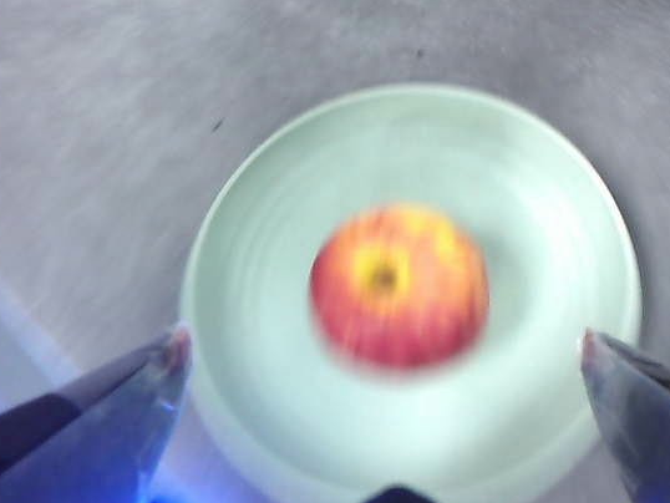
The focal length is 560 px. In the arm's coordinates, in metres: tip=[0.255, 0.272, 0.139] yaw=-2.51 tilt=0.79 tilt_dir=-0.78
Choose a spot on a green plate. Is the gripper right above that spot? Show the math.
Green plate: at (481, 430)
Spot straight below the gripper: (430, 404)
Gap right in the image ≈ 0.022 m
Gap up in the image ≈ -0.010 m
Image right, in the arm's axes = (cos(yaw), sin(yaw)) = (cos(-2.51), sin(-2.51)) = (-0.807, -0.590)
Image up, in the arm's axes = (-sin(yaw), cos(yaw)) = (0.590, -0.807)
Move = gap right · image right + gap up · image up = 0.022 · (-0.807, -0.590) + (-0.010) · (0.590, -0.807) = (-0.024, -0.005) m
Goal = tip + move = (0.255, 0.272) + (-0.024, -0.005) = (0.231, 0.267) m
Distance to move = √((-0.024)² + (-0.005)²) = 0.025 m
Lined up (within 0.02 m)? 0.025 ≥ 0.02, so no
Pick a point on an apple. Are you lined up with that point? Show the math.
Apple: at (397, 277)
Spot straight below the gripper: (430, 404)
Gap right in the image ≈ -0.006 m
Gap up in the image ≈ 0.036 m
Image right, in the arm's axes = (cos(yaw), sin(yaw)) = (cos(-2.51), sin(-2.51)) = (-0.807, -0.590)
Image up, in the arm's axes = (-sin(yaw), cos(yaw)) = (0.590, -0.807)
Move = gap right · image right + gap up · image up = -0.006 · (-0.807, -0.590) + 0.036 · (0.590, -0.807) = (0.026, -0.026) m
Goal = tip + move = (0.255, 0.272) + (0.026, -0.026) = (0.281, 0.246) m
Distance to move = √(0.026² + (-0.026)²) = 0.037 m
Lined up (within 0.02 m)? 0.037 ≥ 0.02, so no
